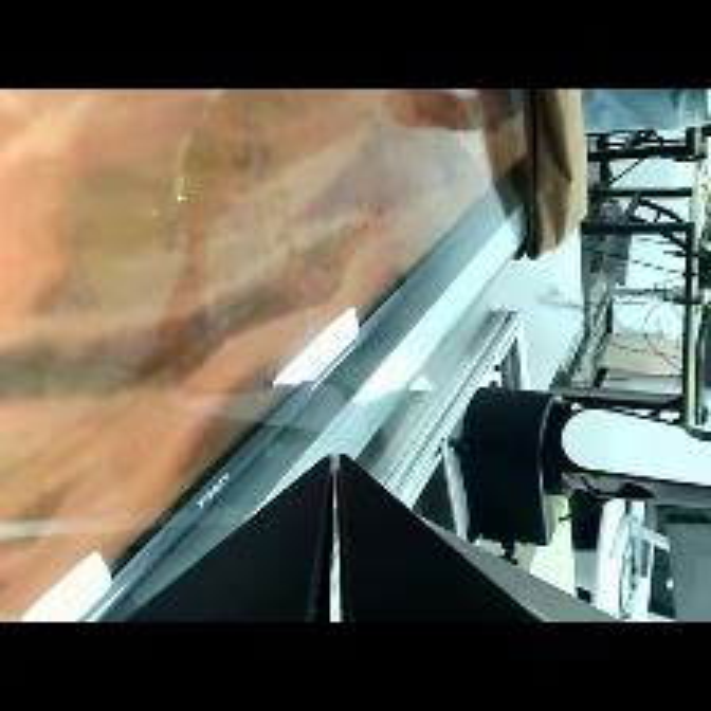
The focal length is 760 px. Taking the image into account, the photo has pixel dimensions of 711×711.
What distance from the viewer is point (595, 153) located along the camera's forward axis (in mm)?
2596

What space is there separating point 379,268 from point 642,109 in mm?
1785

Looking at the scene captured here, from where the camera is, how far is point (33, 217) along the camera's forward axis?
1.030 feet

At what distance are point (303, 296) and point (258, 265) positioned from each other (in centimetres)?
5.5

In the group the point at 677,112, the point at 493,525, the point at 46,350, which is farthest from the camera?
the point at 677,112

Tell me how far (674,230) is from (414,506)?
7.411ft

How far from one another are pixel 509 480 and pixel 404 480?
4.73 inches

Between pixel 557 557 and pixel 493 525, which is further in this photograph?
pixel 557 557

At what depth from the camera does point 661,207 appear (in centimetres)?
281.8

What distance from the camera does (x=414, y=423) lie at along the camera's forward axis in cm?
64.7

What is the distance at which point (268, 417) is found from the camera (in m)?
0.478

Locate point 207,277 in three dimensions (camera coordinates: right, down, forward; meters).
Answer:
(-0.067, -0.049, 0.414)

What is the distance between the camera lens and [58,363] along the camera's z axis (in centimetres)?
33.3

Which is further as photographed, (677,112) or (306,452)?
(677,112)

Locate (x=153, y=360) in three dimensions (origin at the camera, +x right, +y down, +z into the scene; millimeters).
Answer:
(-89, -4, 384)

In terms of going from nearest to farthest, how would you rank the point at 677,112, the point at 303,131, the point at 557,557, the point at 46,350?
the point at 46,350 < the point at 303,131 < the point at 557,557 < the point at 677,112

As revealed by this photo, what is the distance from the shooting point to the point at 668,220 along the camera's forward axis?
9.072ft

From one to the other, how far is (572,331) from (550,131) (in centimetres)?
38.8

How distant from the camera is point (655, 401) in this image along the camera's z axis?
3149 mm

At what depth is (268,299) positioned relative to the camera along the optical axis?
0.466 meters

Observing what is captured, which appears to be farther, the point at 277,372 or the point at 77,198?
the point at 277,372

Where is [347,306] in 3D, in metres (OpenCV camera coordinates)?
(0.012, -0.045, 0.556)

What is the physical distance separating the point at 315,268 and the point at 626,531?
1354 mm
